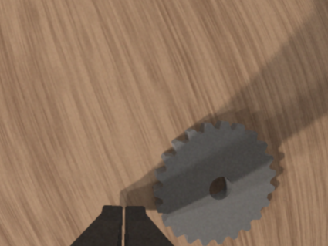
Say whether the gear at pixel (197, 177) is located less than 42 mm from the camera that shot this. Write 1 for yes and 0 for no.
0

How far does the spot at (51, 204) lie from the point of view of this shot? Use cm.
9.9 cm

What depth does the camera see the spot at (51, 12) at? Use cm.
9.4 cm

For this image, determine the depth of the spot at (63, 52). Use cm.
9.6 cm

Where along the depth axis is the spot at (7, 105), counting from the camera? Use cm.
9.3 cm

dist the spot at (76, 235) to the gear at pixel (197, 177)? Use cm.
6.3 cm

